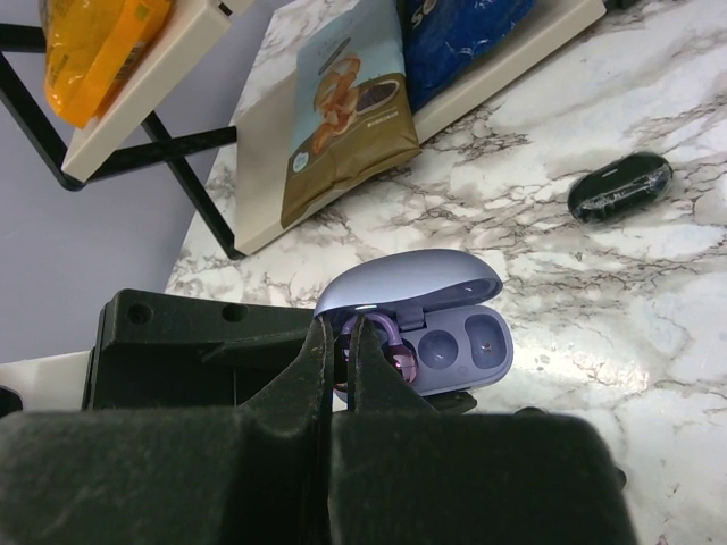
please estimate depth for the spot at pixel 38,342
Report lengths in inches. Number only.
24.2
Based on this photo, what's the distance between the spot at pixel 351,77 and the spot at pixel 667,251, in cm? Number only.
33.5
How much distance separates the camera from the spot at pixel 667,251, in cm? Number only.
29.3
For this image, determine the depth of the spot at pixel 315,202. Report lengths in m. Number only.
0.475
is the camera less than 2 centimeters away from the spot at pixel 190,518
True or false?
False
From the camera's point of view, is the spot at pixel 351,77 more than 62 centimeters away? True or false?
False
